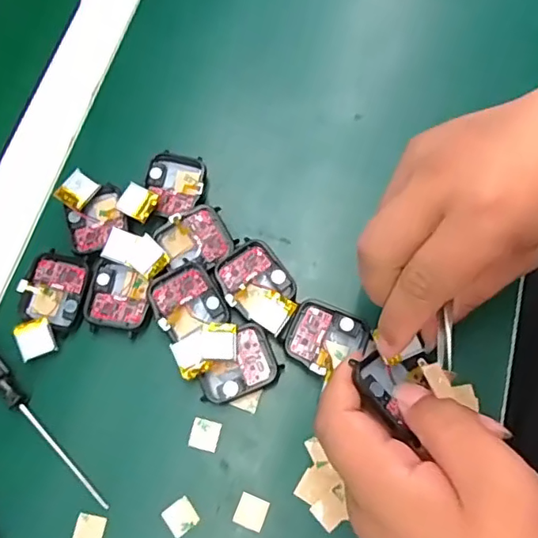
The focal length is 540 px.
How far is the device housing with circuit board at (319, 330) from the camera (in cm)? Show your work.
Endpoints: (296, 311), (364, 350)
Actual size ≈ 4.5 cm
Size in pixels = √((364 - 296)² + (350 - 311)²) = 78 px
Depth = focal length × actual size / size in pixels = 540 × 4.5 / 78 = 31.2 cm
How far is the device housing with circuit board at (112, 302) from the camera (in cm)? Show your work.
Endpoints: (111, 261), (95, 331)
Actual size ≈ 4.2 cm
Size in pixels = √((111 - 95)² + (331 - 261)²) = 72 px
Depth = focal length × actual size / size in pixels = 540 × 4.2 / 72 = 31.5 cm
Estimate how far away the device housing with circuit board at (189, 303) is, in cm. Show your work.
Endpoints: (153, 316), (218, 289)
Actual size ≈ 4.0 cm
Size in pixels = √((218 - 153)² + (316 - 289)²) = 70 px
Depth = focal length × actual size / size in pixels = 540 × 4.0 / 70 = 30.9 cm
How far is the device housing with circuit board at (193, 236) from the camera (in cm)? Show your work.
Endpoints: (169, 265), (229, 232)
Actual size ≈ 4.1 cm
Size in pixels = √((229 - 169)² + (265 - 232)²) = 68 px
Depth = focal length × actual size / size in pixels = 540 × 4.1 / 68 = 32.6 cm
